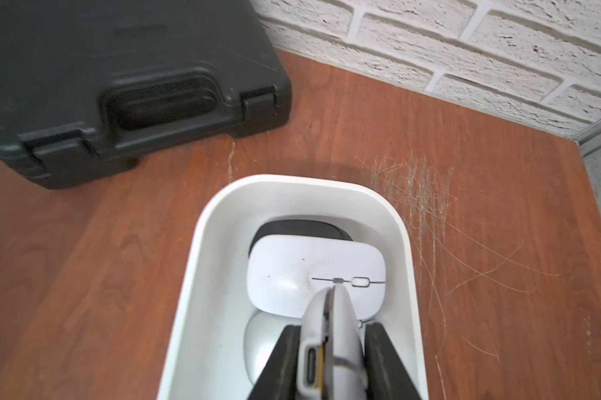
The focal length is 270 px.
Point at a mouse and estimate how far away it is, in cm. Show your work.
Position in the image: (296, 266)
Edges: (246, 272), (385, 283)
Size in pixels = √((385 - 246)² + (283 - 272)²) = 139 px
Real size ≈ 10.8 cm
Distance from the camera = focal length · real size / size in pixels = 270 · 10.8 / 139 = 21.0 cm
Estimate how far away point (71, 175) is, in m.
0.226
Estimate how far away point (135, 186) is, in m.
0.251
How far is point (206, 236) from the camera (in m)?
0.192
